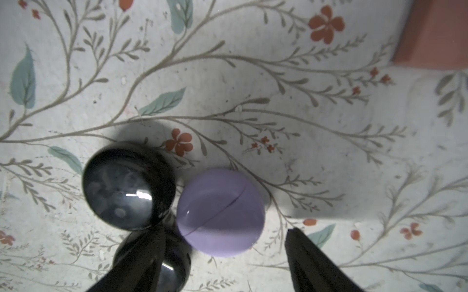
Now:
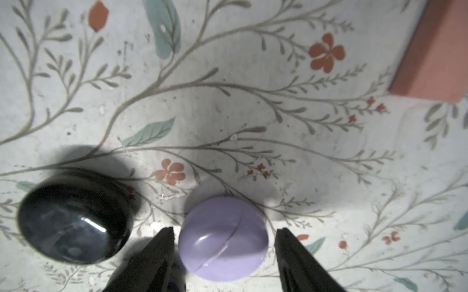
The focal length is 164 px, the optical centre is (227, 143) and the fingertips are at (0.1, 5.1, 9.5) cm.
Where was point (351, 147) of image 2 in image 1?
[357, 121]
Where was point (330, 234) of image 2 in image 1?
[341, 221]
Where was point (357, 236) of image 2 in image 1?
[371, 226]
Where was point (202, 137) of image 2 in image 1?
[209, 108]
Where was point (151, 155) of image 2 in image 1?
[163, 124]
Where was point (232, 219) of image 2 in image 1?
[230, 191]
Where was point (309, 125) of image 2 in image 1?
[312, 97]
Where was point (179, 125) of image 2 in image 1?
[189, 95]
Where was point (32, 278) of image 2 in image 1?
[50, 246]
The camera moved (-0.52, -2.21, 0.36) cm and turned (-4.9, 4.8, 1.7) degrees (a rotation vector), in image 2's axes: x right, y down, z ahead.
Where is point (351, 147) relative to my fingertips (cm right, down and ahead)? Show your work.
Match in image 1: (357, 121)
Lens distortion: small
Corrected for the turn = (357, 121) rotated by (4.9, -4.8, -1.7) degrees = (337, 105)
Disparity in y = 105 − 147 = -42 px
Pixels from centre = 105 − 143 = -38 px
Depth = (focal length × move down − pixels from centre × move ahead) / disparity = (164 × (-2.21) − (-38) × 0.36) / (-42) = (-362.44 − (-13.68)) / (-42) = -348.76 / (-42) = 8.3 cm
Right of the camera = (x − centre x) × depth / focal length = (351 − 227) × 8.3 / 164 = 6.3 cm
Down from the camera = (y − centre y) × depth / focal length = (147 − 143) × 8.3 / 164 = 0.2 cm
From the fingertips = (right, down, depth) − fingertips = (6.3, 0.2, 8.3) − (0.1, 5.1, 9.5) = (6.2, -4.9, -1.2) cm
Between the fingers? no
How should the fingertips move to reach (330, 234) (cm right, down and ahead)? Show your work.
Match in image 1: (341, 221)
Lens distortion: small
Corrected for the turn = (341, 221) rotated by (4.9, -4.8, -1.7) degrees = (320, 198)
Disparity in y = 198 − 234 = -36 px
Pixels from centre = 198 − 143 = 55 px
Depth = (focal length × move down − pixels from centre × move ahead) / disparity = (164 × (-2.21) − 55 × 0.36) / (-36) = (-362.44 − 19.8) / (-36) = -382.24 / (-36) = 10.6 cm
Right of the camera ≈ 6.7 cm
Down from the camera ≈ 5.5 cm
From the fingertips = (right, down, depth) − fingertips = (6.7, 5.5, 10.6) − (0.1, 5.1, 9.5) = (6.6, 0.4, 1.1) cm
Between the fingers? no
